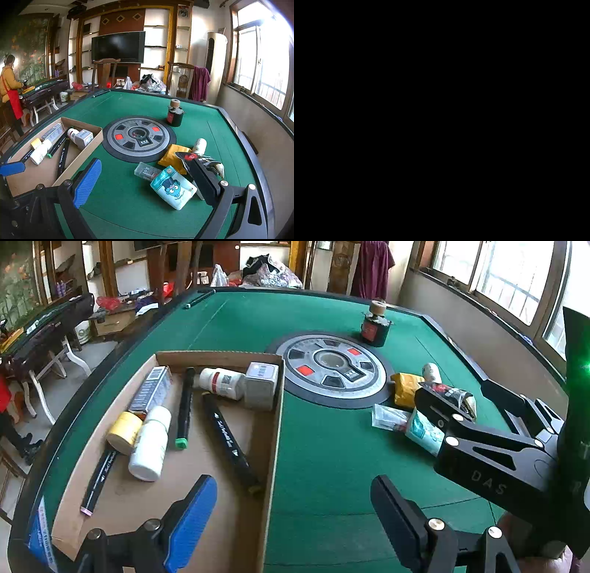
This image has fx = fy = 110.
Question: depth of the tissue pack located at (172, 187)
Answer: roughly 177 mm

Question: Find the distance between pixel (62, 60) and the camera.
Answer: roughly 2184 mm

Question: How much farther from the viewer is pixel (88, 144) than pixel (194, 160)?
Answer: roughly 135 mm

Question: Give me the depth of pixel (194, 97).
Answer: roughly 1160 mm

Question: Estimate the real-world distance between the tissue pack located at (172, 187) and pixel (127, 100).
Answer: roughly 496 mm

